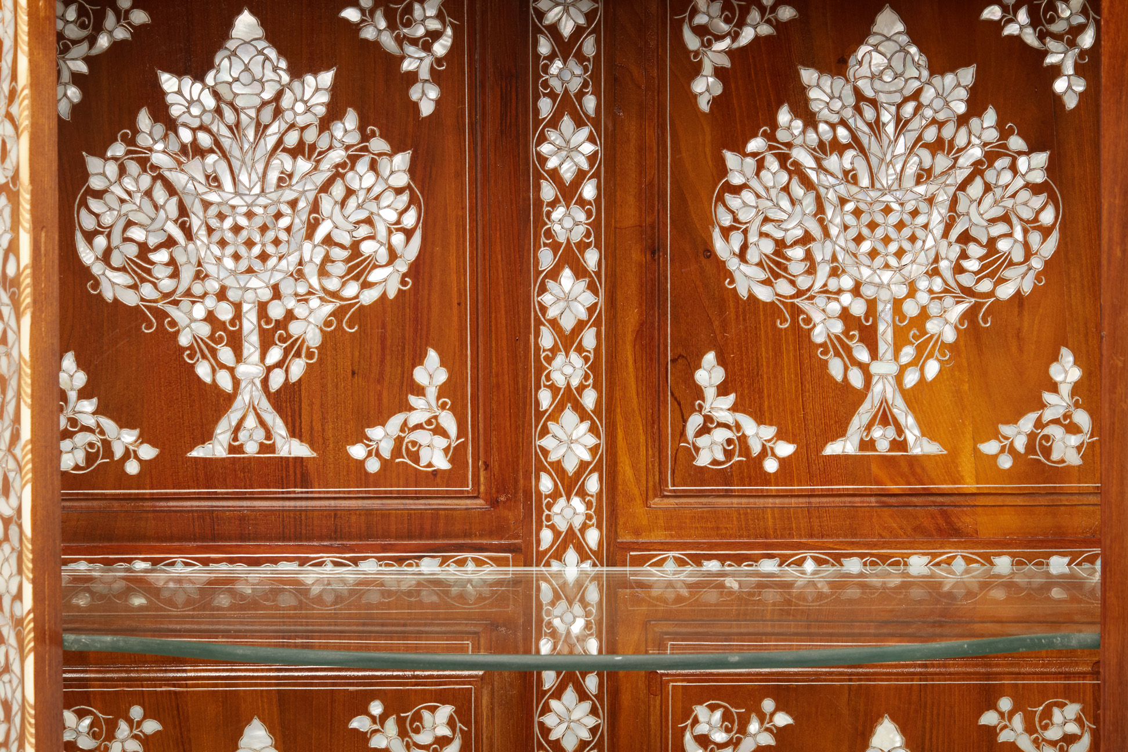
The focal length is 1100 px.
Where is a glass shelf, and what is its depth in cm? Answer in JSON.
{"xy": [584, 613], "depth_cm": 78.8}
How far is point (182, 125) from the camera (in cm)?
90.1
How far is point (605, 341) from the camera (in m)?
0.92
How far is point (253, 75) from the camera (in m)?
0.90
